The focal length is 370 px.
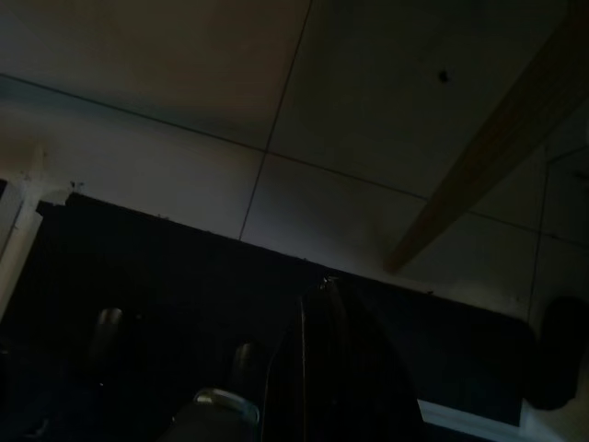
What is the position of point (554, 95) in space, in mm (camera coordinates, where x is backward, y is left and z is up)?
(-218, -154, 71)

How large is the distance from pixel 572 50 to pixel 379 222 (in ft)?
1.360

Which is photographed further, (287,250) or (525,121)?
(287,250)

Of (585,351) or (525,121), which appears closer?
(525,121)

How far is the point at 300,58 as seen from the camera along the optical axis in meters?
0.637

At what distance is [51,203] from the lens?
541 millimetres

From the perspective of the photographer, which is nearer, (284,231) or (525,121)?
(525,121)

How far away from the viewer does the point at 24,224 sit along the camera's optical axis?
1.742 feet

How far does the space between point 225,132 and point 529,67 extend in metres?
0.446

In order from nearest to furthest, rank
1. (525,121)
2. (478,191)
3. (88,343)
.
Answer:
(525,121) < (478,191) < (88,343)

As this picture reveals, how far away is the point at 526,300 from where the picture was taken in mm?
613

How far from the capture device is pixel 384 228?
60.0 centimetres

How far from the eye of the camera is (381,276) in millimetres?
584

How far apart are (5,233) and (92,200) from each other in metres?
0.124

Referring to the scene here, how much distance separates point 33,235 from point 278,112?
41.0cm

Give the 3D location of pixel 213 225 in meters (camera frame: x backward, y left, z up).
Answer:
(-0.568, 0.124, -0.015)

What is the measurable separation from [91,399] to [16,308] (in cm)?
16.7

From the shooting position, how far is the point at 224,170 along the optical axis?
0.585 metres

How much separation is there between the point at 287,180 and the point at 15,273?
41.5cm

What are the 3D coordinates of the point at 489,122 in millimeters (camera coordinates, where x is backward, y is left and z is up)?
(-278, -146, 70)

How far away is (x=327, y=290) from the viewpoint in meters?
0.088

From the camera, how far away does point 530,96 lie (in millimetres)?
233

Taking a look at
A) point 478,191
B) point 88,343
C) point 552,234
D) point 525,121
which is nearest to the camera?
point 525,121
